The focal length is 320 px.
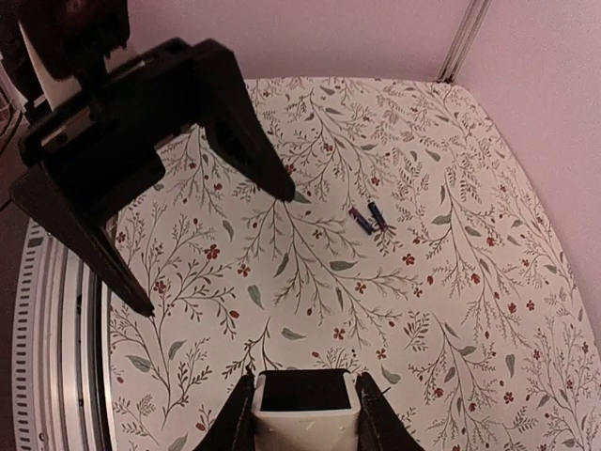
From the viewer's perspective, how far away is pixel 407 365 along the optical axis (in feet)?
1.08

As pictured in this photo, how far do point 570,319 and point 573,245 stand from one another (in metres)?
0.14

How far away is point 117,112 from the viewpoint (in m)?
0.12

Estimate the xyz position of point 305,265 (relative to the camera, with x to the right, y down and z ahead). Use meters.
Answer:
(0.004, 0.051, 0.382)

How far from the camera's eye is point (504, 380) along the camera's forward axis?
1.060 ft

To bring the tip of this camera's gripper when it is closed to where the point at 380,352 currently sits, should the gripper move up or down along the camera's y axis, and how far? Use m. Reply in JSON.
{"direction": "down", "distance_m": 0.094}

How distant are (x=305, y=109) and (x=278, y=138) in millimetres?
87

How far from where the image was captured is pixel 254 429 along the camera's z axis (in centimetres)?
7.6

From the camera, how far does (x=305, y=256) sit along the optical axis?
388mm

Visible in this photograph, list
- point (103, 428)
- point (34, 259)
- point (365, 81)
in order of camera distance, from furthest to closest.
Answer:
1. point (365, 81)
2. point (34, 259)
3. point (103, 428)

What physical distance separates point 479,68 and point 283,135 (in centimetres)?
48.6

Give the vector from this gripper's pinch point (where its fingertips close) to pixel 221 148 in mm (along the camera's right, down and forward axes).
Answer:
(-45, -93, 75)

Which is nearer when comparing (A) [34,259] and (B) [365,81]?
(A) [34,259]

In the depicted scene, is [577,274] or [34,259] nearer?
[34,259]

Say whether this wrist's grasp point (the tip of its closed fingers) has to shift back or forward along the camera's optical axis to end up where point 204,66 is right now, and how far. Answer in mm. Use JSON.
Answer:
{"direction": "forward", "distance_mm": 36}

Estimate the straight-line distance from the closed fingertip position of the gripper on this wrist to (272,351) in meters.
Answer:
0.25

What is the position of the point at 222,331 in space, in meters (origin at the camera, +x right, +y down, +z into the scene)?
(-0.088, 0.119, 0.333)

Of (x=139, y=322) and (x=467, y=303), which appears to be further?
(x=467, y=303)

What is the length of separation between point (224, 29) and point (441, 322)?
0.59 meters

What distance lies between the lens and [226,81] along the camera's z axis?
132 millimetres

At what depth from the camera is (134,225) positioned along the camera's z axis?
15.12 inches

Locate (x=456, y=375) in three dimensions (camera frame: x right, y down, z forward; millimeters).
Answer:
(187, 183, 326)

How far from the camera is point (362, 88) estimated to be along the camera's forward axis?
575 millimetres

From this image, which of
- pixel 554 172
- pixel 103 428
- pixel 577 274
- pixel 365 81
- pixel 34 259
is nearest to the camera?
pixel 103 428

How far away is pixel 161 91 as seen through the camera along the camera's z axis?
5.21 inches

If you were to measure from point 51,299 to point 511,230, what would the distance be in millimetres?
677

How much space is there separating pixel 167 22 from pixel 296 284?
0.49 metres
